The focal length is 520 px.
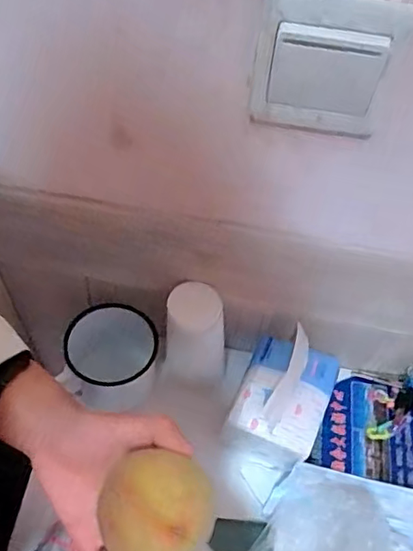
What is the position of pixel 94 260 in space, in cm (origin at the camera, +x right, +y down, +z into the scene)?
(-11.5, -1.3, 53.6)

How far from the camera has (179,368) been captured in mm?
592

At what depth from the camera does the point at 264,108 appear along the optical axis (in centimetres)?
36.5

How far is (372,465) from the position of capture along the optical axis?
1.852 ft

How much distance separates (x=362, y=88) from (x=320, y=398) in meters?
0.310

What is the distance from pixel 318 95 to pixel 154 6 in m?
0.112

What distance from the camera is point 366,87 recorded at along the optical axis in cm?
33.8

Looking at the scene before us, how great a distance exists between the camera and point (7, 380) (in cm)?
35.2

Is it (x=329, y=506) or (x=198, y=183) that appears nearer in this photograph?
(x=198, y=183)

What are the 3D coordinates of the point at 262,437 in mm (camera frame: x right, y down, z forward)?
(56, 164, 506)

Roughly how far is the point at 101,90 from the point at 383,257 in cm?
27.1

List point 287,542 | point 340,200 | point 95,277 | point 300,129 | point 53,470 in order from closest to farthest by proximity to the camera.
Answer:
1. point 53,470
2. point 300,129
3. point 340,200
4. point 287,542
5. point 95,277

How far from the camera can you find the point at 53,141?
422 millimetres

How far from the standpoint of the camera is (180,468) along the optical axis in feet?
0.946

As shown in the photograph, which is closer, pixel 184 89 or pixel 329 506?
pixel 184 89

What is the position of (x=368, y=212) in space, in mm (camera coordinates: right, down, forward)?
(131, -48, 434)

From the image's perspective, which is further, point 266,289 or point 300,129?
point 266,289

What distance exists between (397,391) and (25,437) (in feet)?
1.452

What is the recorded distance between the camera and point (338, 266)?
1.600 feet

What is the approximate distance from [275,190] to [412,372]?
1.062 ft

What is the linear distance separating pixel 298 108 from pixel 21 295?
37.3 centimetres

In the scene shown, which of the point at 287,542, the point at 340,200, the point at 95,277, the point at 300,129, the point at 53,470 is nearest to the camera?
the point at 53,470

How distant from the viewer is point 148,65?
1.171 feet
